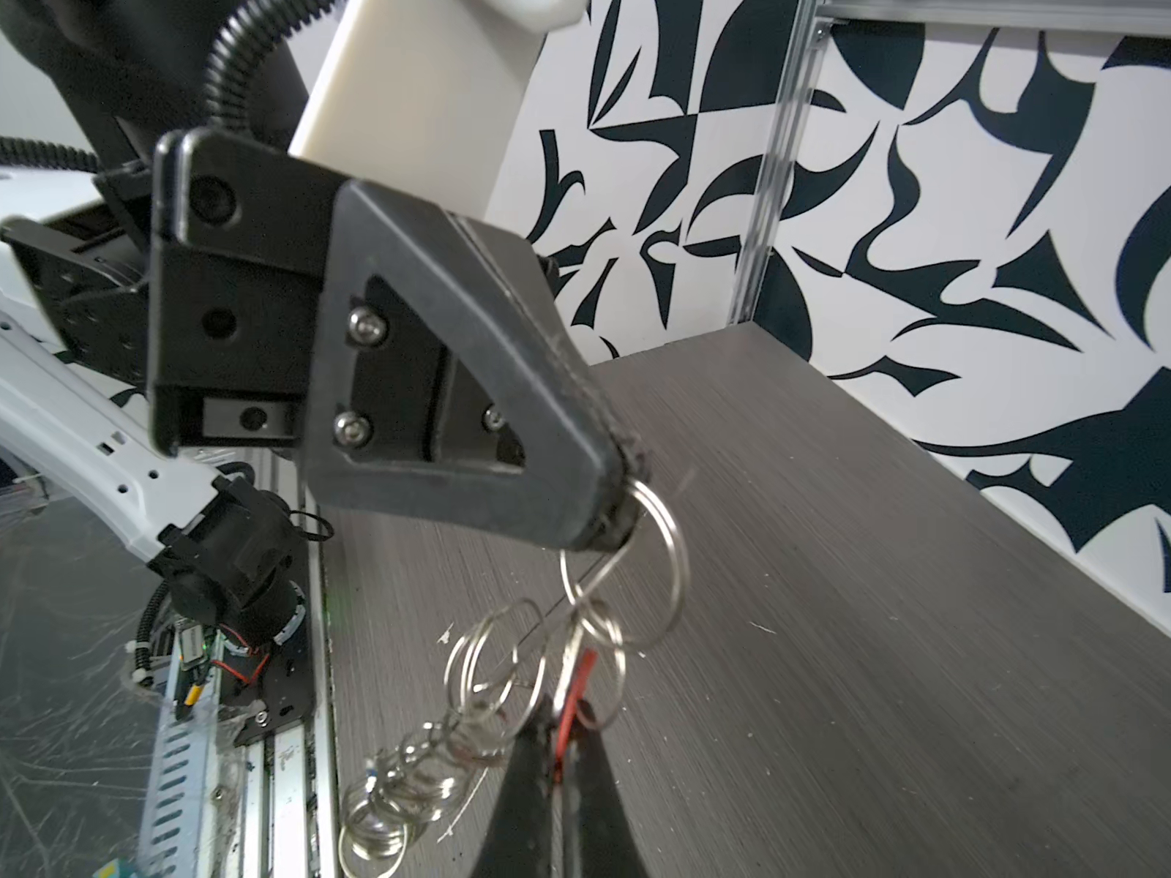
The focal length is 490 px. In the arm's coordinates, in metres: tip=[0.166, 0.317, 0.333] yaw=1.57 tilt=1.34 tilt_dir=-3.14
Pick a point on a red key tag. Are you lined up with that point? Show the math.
Red key tag: at (574, 696)
Spot straight below the gripper: below the image
Error right in the image ≈ 0.005 m
Error up in the image ≈ 0.001 m
Image right, in the arm's axes = (cos(yaw), sin(yaw)) = (cos(1.57), sin(1.57)) = (0.001, 1.000)
Image up, in the arm's axes = (-sin(yaw), cos(yaw)) = (-1.000, 0.001)
Move = error right · image right + error up · image up = 0.005 · (0.001, 1.000) + 0.001 · (-1.000, 0.001) = (-0.001, 0.005) m
New position = tip + move = (0.166, 0.317) + (-0.001, 0.005) = (0.165, 0.322) m
Distance to move = √((-0.001)² + 0.005²) = 0.005 m
Lined up (within 0.02 m)? 0.005 < 0.02, so yes
